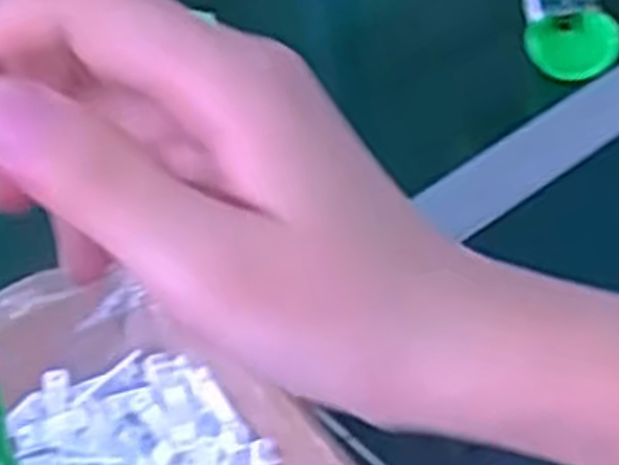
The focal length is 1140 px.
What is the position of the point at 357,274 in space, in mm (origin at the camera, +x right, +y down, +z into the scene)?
(9, 8, 223)

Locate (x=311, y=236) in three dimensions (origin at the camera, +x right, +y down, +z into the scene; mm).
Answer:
(0, 1, 219)

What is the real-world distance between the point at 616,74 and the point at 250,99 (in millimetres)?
532

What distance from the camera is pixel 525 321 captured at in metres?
0.236

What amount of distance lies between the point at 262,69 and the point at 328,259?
39mm

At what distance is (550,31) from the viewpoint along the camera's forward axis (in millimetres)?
694

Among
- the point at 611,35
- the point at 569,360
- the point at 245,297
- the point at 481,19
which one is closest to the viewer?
the point at 245,297

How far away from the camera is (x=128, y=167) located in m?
0.211

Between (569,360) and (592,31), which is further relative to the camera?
(592,31)

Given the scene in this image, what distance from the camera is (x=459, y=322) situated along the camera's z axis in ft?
0.760

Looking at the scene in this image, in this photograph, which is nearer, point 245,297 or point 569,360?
point 245,297

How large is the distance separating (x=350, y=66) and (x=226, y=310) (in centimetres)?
91.2

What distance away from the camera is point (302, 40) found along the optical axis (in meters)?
1.108

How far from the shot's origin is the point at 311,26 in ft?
3.598

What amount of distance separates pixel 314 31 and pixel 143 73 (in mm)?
896

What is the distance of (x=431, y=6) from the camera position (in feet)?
3.404

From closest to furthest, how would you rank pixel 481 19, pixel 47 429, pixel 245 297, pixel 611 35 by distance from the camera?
pixel 245 297
pixel 47 429
pixel 611 35
pixel 481 19

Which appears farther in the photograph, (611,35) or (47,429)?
(611,35)

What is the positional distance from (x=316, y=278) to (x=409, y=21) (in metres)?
0.862

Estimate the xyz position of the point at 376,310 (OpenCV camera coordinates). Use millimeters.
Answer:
(13, 16, 225)

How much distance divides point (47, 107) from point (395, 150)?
3.014 feet

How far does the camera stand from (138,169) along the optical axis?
0.211 metres

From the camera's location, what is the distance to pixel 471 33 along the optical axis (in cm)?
103.1
